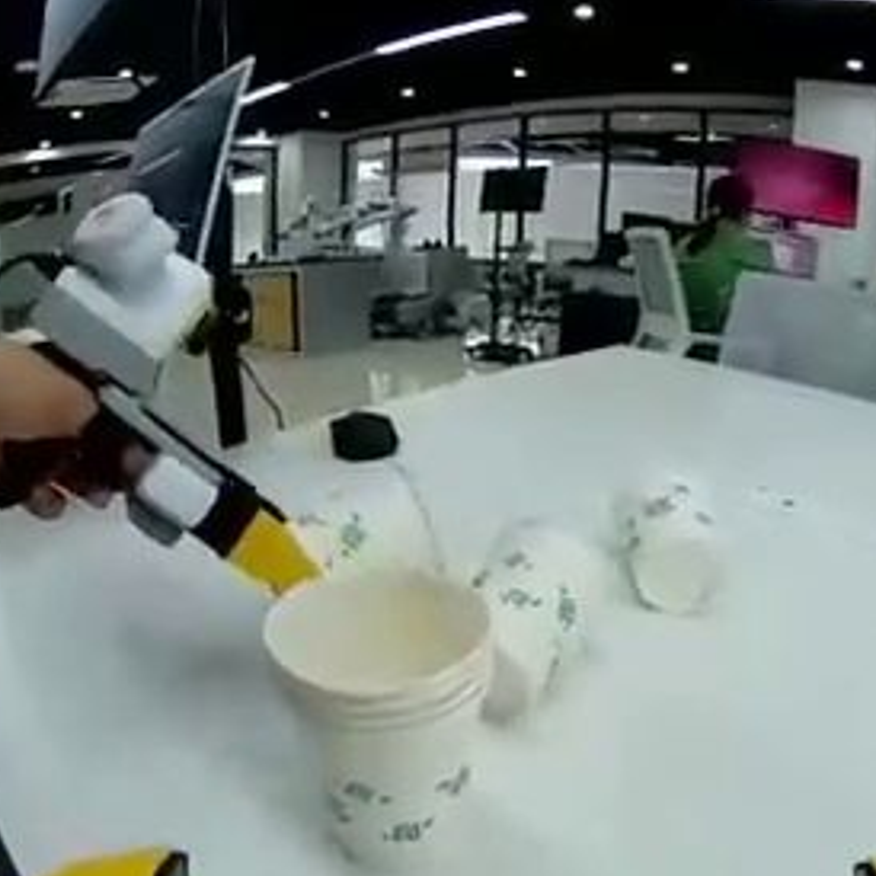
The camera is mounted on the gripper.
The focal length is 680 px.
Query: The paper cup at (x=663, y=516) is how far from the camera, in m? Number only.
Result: 0.402
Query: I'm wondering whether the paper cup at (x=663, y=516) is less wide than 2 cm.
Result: No.
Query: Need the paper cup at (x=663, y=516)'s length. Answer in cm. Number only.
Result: 8.7
